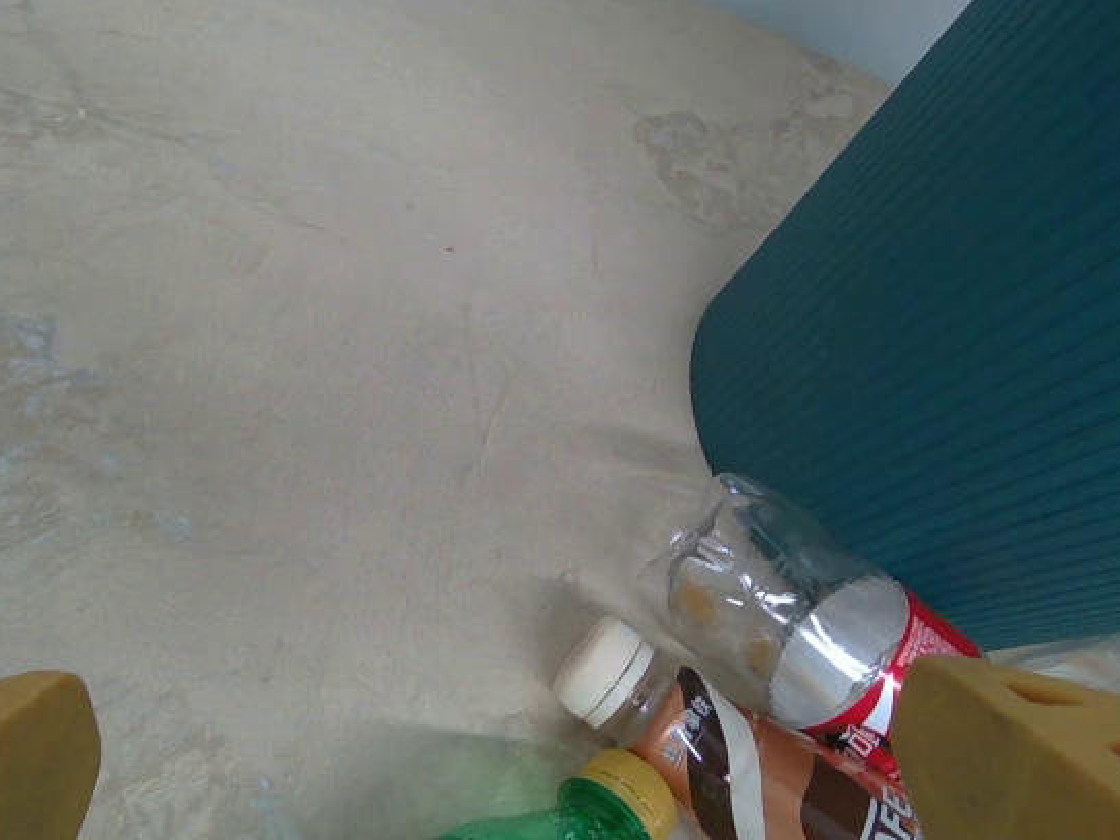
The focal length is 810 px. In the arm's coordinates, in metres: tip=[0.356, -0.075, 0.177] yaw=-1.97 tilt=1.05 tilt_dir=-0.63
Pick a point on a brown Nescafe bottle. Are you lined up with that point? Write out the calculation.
Brown Nescafe bottle: at (807, 828)
Going straight down, the gripper lands at: (272, 811)
Gap right in the image ≈ 0.140 m
Gap up in the image ≈ -0.004 m
Image right, in the arm's axes = (cos(yaw), sin(yaw)) = (cos(-1.97), sin(-1.97)) = (-0.389, -0.921)
Image up, in the arm's axes = (-sin(yaw), cos(yaw)) = (0.921, -0.389)
Move = gap right × image right + gap up × image up = 0.140 × (-0.389, -0.921) + (-0.004) × (0.921, -0.389) = (-0.058, -0.127) m
Target = tip + move = (0.356, -0.075) + (-0.058, -0.127) = (0.298, -0.202) m
Distance to move = √((-0.058)² + (-0.127)²) = 0.140 m
Lined up (within 0.02 m)? 0.140 ≥ 0.02, so no
